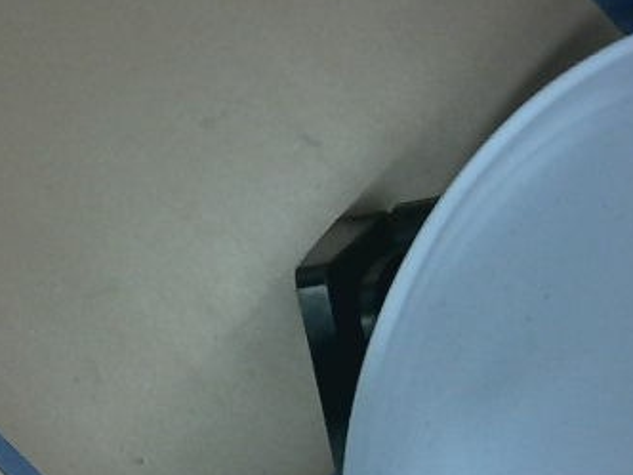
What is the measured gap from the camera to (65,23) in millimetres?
266

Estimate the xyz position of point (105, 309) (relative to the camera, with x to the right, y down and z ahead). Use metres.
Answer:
(-0.066, 0.023, 0.280)

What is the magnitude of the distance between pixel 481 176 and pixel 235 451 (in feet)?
0.480

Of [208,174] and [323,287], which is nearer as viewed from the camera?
[323,287]

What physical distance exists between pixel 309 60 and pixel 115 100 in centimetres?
6.1

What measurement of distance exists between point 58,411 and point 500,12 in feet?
0.608

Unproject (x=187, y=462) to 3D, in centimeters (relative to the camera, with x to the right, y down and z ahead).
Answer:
(-4.1, 7.3, 28.5)

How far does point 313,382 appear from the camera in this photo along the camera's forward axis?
10.82 inches

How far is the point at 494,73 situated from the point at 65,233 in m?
0.139

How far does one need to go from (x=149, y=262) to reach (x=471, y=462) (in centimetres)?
11.7

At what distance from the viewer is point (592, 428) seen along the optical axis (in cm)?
22.9

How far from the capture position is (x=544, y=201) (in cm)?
20.8

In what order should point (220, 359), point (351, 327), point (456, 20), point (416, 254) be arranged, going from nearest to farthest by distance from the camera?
point (416, 254)
point (351, 327)
point (456, 20)
point (220, 359)

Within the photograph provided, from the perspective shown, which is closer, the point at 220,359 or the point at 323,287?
the point at 323,287

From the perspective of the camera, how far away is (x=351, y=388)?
7.42 inches

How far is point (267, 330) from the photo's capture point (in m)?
0.274

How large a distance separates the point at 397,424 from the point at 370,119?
9.9 centimetres

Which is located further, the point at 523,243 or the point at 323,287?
the point at 523,243

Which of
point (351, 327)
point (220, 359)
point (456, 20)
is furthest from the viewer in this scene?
point (220, 359)

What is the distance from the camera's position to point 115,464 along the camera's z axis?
289 mm

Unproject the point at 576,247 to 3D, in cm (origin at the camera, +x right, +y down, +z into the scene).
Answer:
(6.4, 0.2, 21.6)

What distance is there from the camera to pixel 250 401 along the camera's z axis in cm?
27.9

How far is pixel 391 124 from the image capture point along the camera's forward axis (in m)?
0.258
